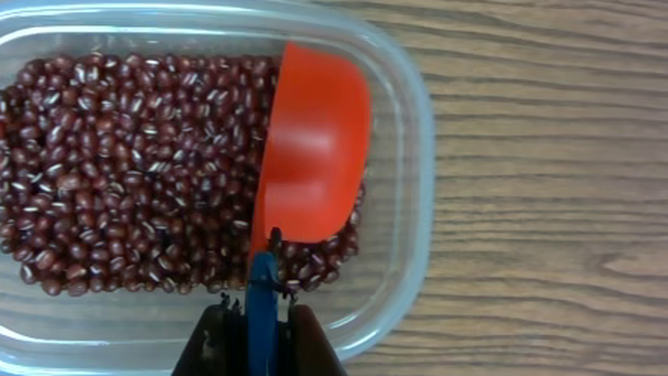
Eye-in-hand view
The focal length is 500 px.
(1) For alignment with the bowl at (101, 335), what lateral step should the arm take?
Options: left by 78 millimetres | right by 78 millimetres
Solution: left by 78 millimetres
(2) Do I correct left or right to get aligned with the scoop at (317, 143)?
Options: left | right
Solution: right
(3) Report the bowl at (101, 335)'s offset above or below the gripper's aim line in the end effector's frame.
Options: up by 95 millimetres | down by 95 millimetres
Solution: down by 95 millimetres
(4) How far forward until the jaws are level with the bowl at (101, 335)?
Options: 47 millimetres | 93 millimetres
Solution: 93 millimetres
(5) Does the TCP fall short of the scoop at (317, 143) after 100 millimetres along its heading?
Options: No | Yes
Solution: No
